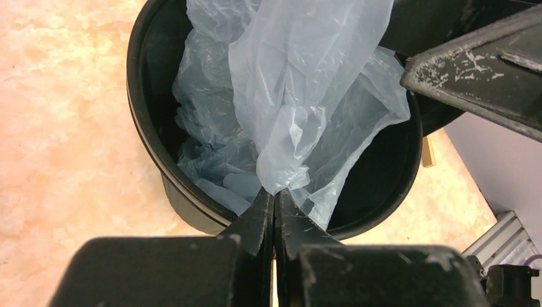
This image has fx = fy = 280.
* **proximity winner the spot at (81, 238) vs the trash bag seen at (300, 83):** The trash bag seen at (300, 83).
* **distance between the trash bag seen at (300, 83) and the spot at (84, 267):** 13 centimetres.
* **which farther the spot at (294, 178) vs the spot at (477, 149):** The spot at (477, 149).
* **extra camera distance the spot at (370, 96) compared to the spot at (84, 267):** 18 centimetres.
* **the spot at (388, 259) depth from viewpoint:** 3 centimetres.
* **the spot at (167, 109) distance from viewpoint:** 28 centimetres.
